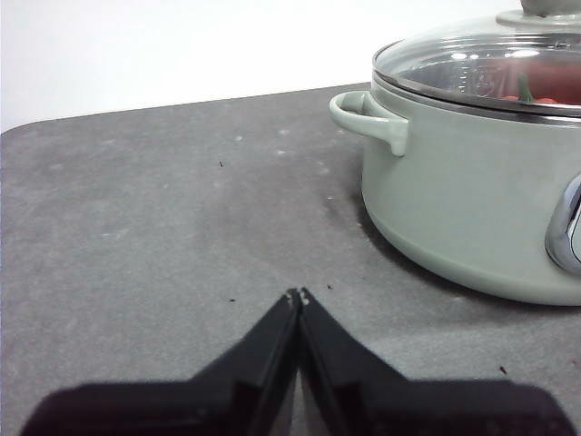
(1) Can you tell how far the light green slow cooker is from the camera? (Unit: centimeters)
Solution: 23.7 cm.
